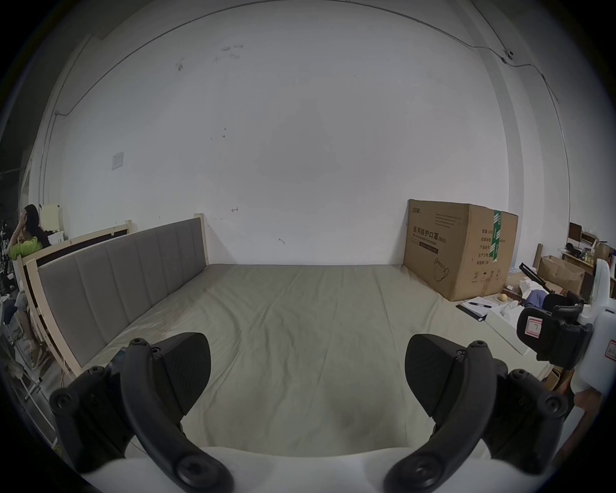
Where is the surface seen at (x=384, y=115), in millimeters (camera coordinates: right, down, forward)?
(552, -950, 1066)

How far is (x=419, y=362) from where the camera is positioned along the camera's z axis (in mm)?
71

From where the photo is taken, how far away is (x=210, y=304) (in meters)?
0.745

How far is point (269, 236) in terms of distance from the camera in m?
1.283

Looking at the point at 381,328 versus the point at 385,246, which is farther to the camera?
the point at 385,246

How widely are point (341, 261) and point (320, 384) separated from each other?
3.228 feet

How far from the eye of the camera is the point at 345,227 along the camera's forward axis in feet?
4.182

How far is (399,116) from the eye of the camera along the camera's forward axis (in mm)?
1061

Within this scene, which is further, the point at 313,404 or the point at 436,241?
the point at 436,241

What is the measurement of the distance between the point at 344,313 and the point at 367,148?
106.8cm

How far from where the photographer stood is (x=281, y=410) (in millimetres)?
316

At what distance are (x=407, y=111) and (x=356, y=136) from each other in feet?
1.655

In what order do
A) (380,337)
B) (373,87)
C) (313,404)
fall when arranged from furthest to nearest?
(373,87) > (380,337) > (313,404)

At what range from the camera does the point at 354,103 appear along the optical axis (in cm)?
105.0

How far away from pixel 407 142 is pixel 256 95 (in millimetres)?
1152

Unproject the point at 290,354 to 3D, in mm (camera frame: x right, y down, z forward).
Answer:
(-54, 328, 504)

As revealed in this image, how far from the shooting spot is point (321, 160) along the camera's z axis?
1.164 metres

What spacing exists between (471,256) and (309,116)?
4.231ft

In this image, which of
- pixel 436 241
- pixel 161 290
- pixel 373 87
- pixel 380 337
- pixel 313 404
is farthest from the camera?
pixel 373 87

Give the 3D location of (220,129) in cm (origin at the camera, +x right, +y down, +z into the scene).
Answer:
(-63.7, -85.2, 108.5)

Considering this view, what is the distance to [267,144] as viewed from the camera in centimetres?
113.0

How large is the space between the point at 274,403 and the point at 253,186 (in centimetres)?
119.8

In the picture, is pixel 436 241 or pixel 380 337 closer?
pixel 380 337
